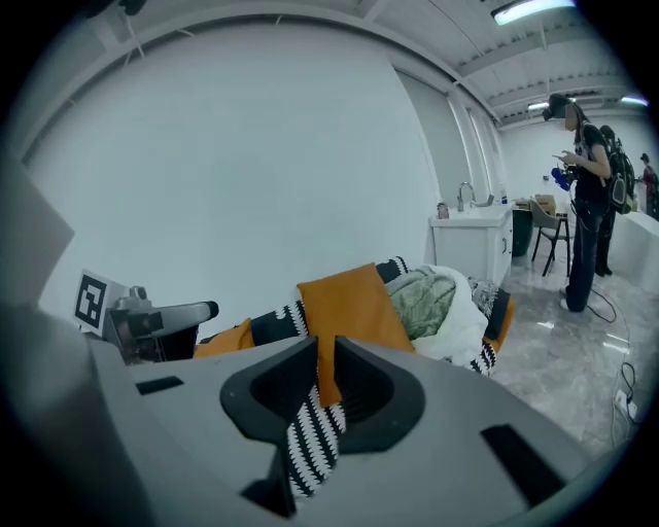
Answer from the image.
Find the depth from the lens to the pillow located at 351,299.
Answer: 628mm
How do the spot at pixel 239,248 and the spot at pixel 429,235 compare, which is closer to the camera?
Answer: the spot at pixel 239,248
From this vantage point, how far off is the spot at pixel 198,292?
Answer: 593mm
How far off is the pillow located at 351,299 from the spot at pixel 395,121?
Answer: 1249mm
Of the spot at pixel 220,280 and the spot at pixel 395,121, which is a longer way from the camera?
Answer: the spot at pixel 395,121
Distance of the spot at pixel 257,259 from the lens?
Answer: 680mm
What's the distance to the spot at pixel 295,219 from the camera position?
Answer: 717mm
